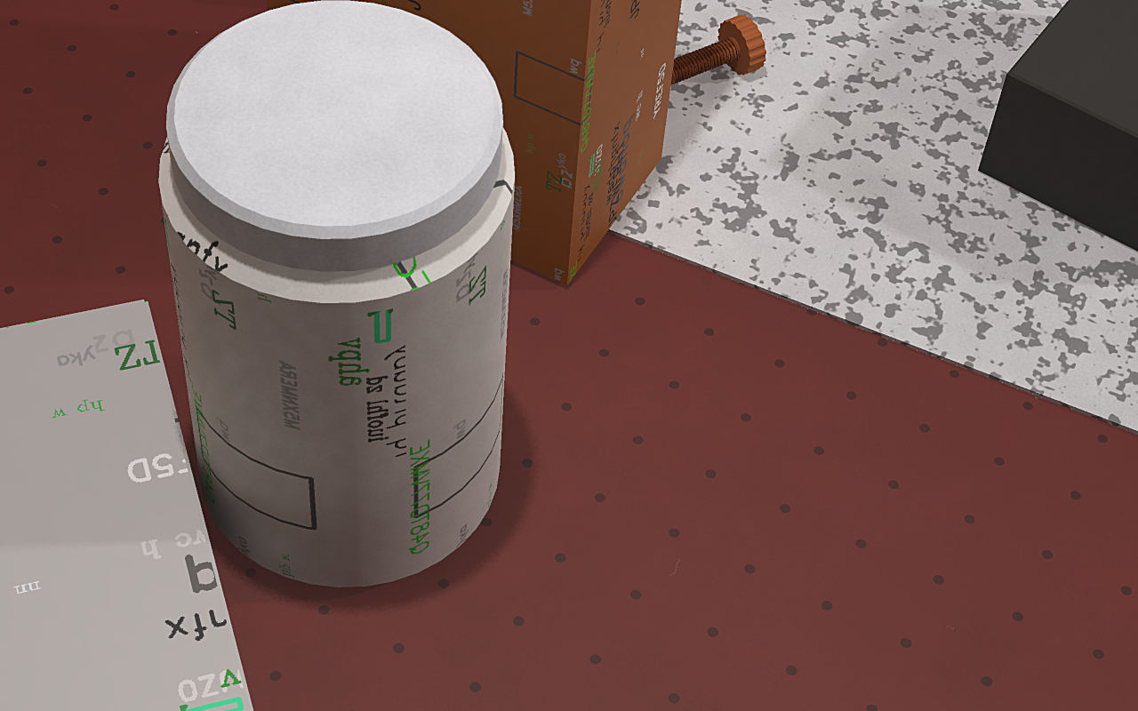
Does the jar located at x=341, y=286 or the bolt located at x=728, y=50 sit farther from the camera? the bolt
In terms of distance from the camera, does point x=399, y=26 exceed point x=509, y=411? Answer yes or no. no
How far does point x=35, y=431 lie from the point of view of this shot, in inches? approx. 22.3 in
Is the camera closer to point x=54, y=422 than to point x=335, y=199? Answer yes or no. no
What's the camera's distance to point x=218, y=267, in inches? approx. 19.0 in
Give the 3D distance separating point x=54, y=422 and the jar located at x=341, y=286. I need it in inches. approx. 5.1 in
